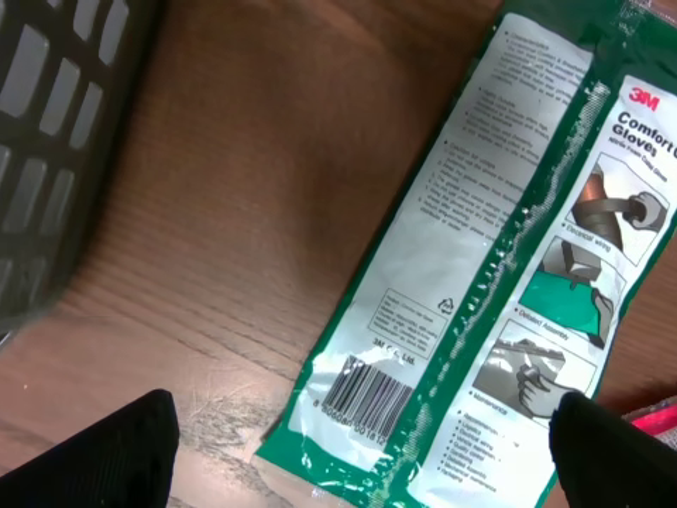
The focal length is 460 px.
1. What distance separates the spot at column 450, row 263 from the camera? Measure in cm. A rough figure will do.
It's about 23 cm away.
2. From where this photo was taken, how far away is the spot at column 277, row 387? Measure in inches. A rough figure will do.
The depth is 9 in.
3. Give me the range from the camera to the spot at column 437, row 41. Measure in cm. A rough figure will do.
Close to 24 cm.
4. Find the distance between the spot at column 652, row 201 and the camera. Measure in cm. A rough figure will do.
Depth: 22 cm.
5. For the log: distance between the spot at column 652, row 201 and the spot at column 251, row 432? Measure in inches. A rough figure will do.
It comes to 9 in.
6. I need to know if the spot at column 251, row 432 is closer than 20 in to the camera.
Yes
